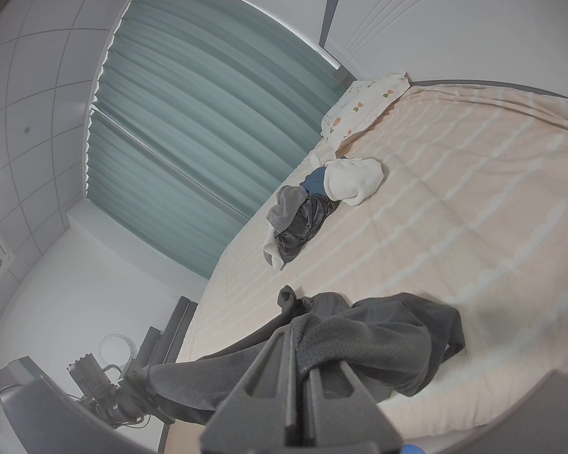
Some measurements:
[request] Quick one: point <455, 191> nearer the lens than point <286, 212>?
[A] No
[B] Yes
[reply] B
[request] If you measured straight from point <458, 164> to point <162, 333> with a ruler, what would you get?
[A] 3.239 meters
[B] 2.152 meters
[reply] A
[request] What's the camera's distance to point <184, 322>?
[A] 4.825 meters
[B] 2.404 meters
[C] 3.406 meters
[D] 1.697 meters
[reply] B
